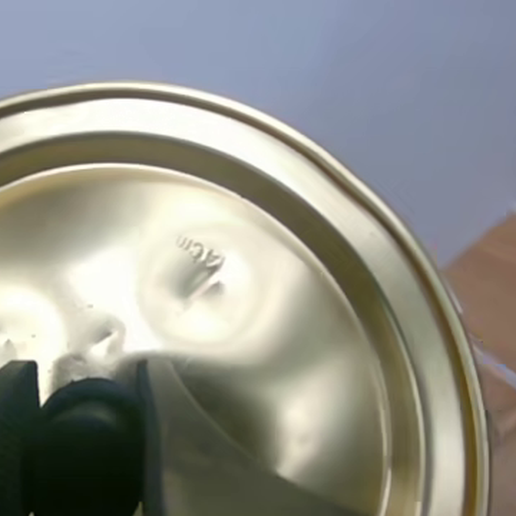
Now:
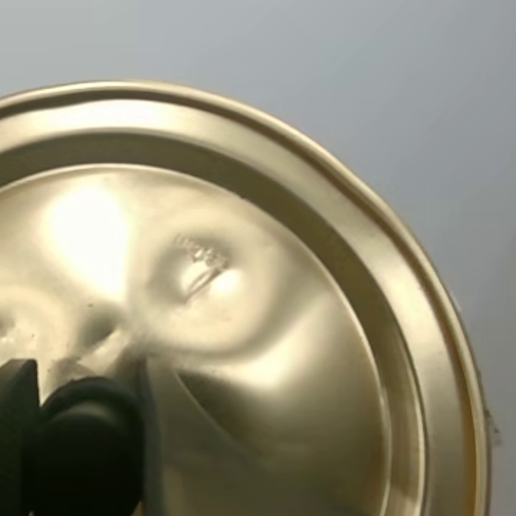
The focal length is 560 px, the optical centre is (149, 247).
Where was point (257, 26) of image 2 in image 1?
out of view
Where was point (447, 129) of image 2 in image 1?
out of view
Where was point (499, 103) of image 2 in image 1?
out of view
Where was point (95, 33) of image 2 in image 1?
out of view
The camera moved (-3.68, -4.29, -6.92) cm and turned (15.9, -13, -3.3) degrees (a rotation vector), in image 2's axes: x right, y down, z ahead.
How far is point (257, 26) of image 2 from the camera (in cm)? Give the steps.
Same point in image 1: out of view, so can't triangulate
Estimated depth ≈ 37.2 cm
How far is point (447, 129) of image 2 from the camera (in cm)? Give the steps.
Same point in image 1: out of view, so can't triangulate
Estimated depth ≈ 39.3 cm
